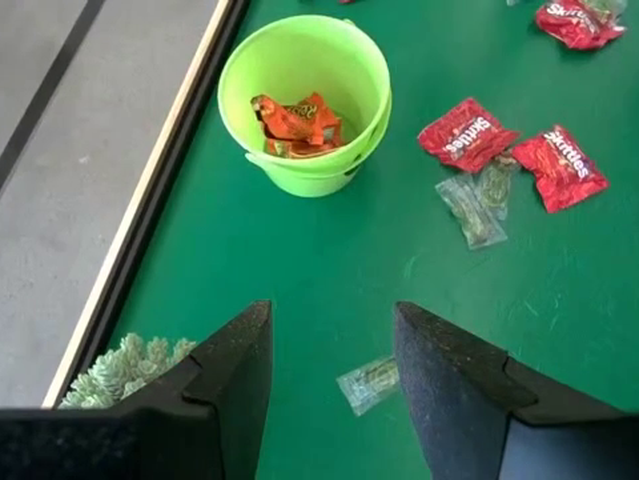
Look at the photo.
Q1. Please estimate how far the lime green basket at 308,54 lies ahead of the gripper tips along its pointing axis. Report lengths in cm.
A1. 35.9cm from the fingertips.

